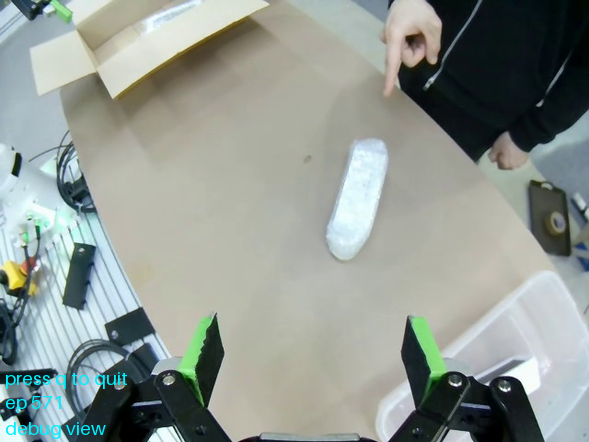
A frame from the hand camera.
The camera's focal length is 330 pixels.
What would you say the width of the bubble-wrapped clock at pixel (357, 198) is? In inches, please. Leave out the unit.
2.2

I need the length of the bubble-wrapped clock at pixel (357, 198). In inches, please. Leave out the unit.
7.3

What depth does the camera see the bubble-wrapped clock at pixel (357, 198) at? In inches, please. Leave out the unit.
17.2

